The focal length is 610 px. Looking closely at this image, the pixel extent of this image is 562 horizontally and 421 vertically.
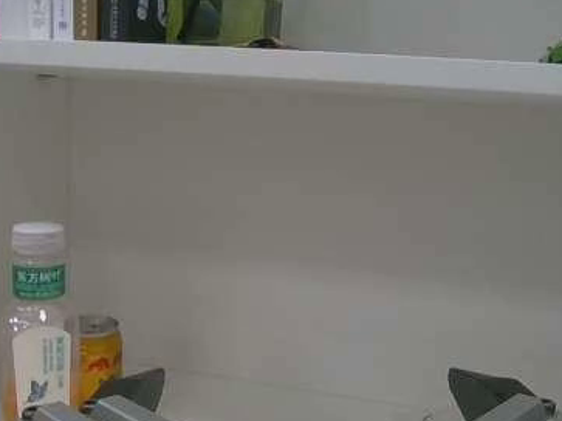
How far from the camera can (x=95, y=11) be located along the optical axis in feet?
1.538

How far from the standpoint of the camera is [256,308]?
0.675 metres

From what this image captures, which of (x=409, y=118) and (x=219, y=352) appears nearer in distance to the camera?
(x=409, y=118)

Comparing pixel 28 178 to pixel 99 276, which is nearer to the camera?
pixel 28 178

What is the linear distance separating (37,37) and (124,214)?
253 mm

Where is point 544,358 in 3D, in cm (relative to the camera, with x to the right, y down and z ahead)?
(27.0, 15.2, 61.7)

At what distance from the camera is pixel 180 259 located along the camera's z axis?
26.99 inches

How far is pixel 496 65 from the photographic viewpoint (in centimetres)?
36.6

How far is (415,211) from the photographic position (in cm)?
62.4

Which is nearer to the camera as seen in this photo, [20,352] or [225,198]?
[20,352]

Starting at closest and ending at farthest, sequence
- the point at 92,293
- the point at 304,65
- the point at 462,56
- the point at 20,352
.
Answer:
the point at 304,65
the point at 20,352
the point at 462,56
the point at 92,293

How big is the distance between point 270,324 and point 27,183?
297 millimetres

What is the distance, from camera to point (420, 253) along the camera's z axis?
62.9 cm

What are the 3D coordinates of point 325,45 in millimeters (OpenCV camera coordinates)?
(45, -165, 620)

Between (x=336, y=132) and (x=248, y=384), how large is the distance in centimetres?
29.7

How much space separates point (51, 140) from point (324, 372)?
39.1 centimetres

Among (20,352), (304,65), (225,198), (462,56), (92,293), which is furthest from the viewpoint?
(92,293)

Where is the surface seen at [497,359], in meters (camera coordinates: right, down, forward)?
(0.226, 0.156, 0.626)

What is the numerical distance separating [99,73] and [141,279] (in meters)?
0.302

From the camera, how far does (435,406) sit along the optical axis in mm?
645

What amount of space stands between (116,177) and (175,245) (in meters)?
0.102

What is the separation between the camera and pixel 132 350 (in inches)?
28.12

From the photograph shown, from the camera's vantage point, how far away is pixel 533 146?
59.2 cm
